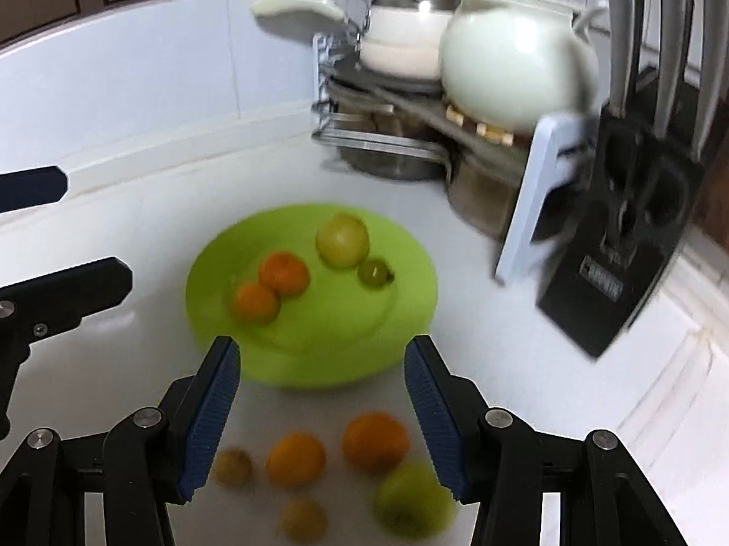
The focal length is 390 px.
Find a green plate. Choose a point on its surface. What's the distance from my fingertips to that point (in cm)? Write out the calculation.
Where the fingertips would meet: at (325, 345), depth ≈ 12.9 cm
Green plate: at (342, 330), depth ≈ 30.5 cm
Forward = object depth − fingertip depth = 30.5 − 12.9 = 17.6 cm
Right of the fingertips ≈ 1.5 cm
Down from the fingertips ≈ 3.7 cm
Total distance = √(forward² + right² + down²) = √(17.6² + 1.5² + 3.7²) = 18.0 cm
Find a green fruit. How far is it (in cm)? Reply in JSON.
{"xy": [411, 507], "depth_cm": 16.2}
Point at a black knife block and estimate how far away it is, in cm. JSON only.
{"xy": [602, 282], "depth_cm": 24.7}
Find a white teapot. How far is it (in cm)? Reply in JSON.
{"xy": [519, 57], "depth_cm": 24.7}
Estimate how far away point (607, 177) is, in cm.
21.3
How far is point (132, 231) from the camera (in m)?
0.43
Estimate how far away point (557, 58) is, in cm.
23.4
